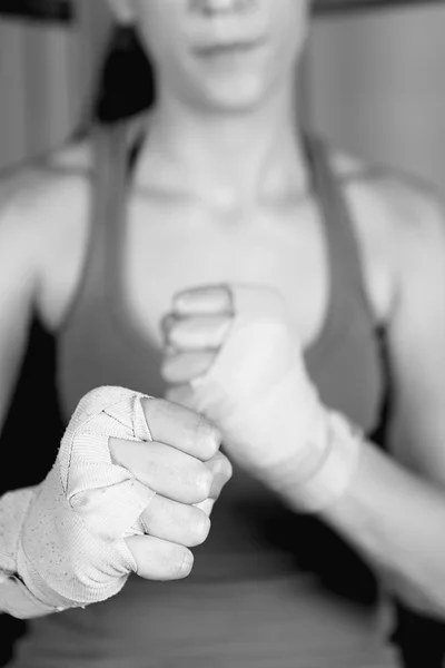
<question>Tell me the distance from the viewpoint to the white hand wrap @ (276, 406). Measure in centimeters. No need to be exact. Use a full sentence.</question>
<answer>Along the camera's viewing axis, the white hand wrap @ (276, 406) is 87 centimeters out.</answer>
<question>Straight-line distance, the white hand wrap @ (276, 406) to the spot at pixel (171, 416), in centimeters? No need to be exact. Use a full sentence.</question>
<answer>The segment joining the white hand wrap @ (276, 406) and the spot at pixel (171, 416) has a length of 17 centimeters.</answer>
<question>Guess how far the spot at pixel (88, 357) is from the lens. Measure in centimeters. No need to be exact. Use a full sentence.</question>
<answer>The spot at pixel (88, 357) appears at a camera distance of 100 centimeters.</answer>
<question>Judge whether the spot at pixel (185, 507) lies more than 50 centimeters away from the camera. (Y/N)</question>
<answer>Y</answer>
